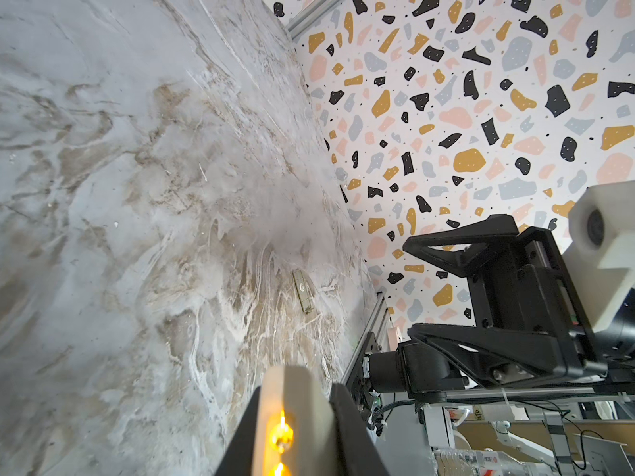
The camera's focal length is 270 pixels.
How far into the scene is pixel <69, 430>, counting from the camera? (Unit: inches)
4.9

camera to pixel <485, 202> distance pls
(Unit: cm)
68.9

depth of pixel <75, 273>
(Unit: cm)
14.8

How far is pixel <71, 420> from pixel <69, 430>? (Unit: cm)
0.4

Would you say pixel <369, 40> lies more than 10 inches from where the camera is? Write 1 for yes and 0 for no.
1

